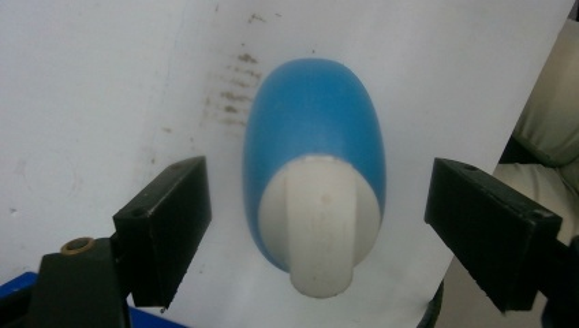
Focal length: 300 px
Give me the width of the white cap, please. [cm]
roughly 3.2 cm
